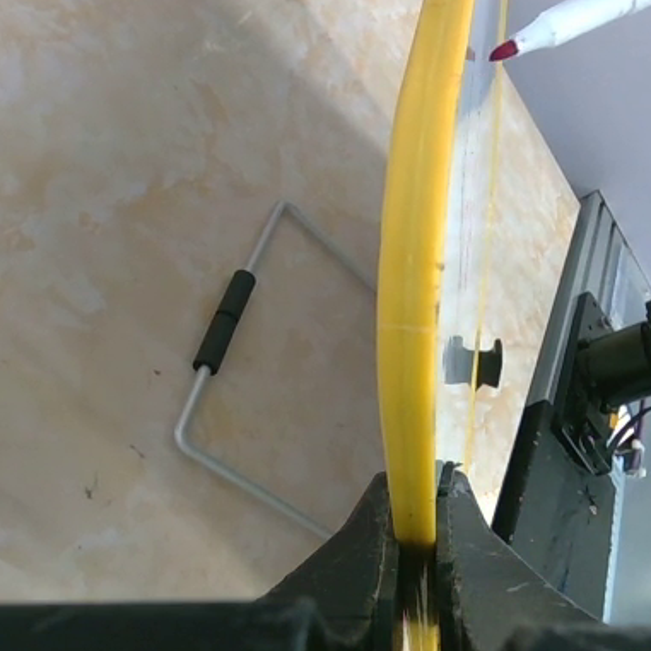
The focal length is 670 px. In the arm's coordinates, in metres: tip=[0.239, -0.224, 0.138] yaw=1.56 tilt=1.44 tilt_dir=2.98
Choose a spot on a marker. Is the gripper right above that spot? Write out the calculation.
Marker: at (549, 26)
Going straight down, the gripper lands at: (136, 580)
Offset right in the picture ≈ -0.018 m, ignoring height (the point only appears right of the landing spot because of the viewpoint)
Offset up in the picture ≈ 0.092 m
Picture right, in the arm's axes = (cos(yaw), sin(yaw)) = (cos(1.56), sin(1.56)) = (0.011, 1.000)
Picture up, in the arm's axes = (-sin(yaw), cos(yaw)) = (-1.000, 0.011)
Move = offset right · picture right + offset up · picture up = -0.018 · (0.011, 1.000) + 0.092 · (-1.000, 0.011) = (-0.092, -0.017) m
Target = tip + move = (0.239, -0.224) + (-0.092, -0.017) = (0.147, -0.241) m
Length of the move = √((-0.092)² + (-0.017)²) = 0.094 m
Lined up (within 0.02 m)? 0.094 ≥ 0.02, so no
